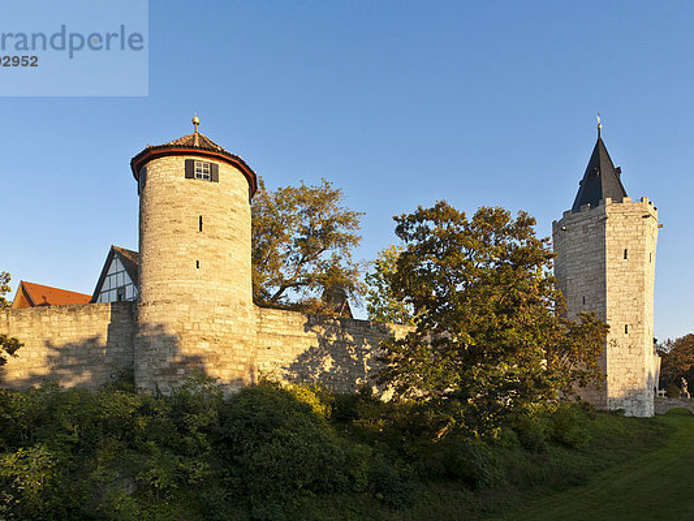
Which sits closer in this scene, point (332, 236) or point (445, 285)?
point (445, 285)

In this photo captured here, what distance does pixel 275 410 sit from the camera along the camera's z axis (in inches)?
541

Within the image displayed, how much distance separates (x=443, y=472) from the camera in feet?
49.4

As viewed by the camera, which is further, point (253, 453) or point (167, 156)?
point (167, 156)

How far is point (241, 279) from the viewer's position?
52.3ft

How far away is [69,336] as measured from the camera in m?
15.6

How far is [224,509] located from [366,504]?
3.56 m

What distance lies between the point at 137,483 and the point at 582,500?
458 inches

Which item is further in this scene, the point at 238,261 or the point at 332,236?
the point at 332,236

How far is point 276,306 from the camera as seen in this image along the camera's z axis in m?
25.2

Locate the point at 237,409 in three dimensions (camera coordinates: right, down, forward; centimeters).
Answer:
(-285, 389, 1356)

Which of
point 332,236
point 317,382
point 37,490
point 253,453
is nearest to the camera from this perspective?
point 37,490

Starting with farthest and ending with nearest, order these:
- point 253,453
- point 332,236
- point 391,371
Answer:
point 332,236, point 391,371, point 253,453

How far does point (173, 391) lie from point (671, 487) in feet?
48.0

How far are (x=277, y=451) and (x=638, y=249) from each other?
25.4 meters

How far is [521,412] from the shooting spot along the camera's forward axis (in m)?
13.9

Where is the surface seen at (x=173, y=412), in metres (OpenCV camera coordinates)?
(-4.35, 3.81, 13.05)

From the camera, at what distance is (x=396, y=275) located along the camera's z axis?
52.5 feet

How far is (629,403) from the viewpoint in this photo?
2839 centimetres

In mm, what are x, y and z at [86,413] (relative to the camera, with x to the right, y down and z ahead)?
(-6118, 3594, 12180)

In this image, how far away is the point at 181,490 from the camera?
37.8 feet

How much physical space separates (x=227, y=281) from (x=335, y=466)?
606 centimetres

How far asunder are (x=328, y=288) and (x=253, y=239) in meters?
4.46
